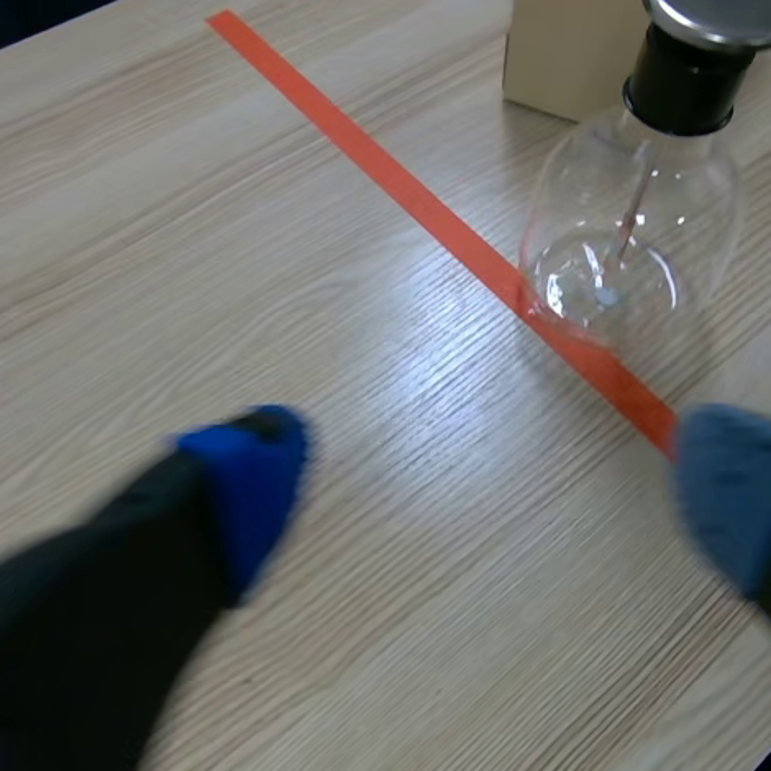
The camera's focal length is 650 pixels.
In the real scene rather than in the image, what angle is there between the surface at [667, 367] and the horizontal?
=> approximately 0 degrees
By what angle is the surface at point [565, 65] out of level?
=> approximately 80 degrees
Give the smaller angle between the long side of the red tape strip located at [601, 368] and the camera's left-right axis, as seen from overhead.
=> approximately 53 degrees
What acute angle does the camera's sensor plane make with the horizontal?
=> approximately 28 degrees
